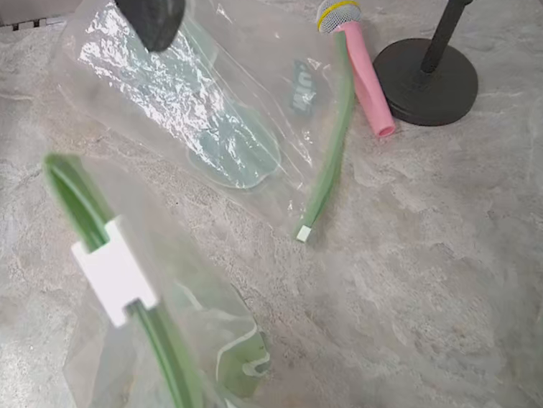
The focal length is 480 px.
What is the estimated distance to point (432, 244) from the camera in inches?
19.60

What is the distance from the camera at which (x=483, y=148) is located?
1.829ft

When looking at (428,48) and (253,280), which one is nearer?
(253,280)

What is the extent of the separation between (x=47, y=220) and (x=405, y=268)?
1.183 feet

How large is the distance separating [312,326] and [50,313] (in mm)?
244

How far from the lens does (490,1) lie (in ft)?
2.201

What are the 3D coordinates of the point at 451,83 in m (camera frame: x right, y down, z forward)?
(0.195, -0.127, 0.580)

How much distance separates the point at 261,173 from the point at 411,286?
0.177 metres

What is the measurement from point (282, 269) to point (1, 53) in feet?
1.516

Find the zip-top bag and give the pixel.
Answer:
[144, 396]

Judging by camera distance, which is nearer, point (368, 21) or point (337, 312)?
point (337, 312)

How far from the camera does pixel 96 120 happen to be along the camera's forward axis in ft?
1.800

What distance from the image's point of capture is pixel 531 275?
1.606ft

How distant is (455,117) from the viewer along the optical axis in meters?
0.566

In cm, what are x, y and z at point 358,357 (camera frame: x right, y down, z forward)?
(7.0, 12.3, 44.0)

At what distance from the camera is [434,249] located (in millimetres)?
495

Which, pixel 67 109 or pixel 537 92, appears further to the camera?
pixel 537 92

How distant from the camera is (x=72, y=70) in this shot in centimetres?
56.1
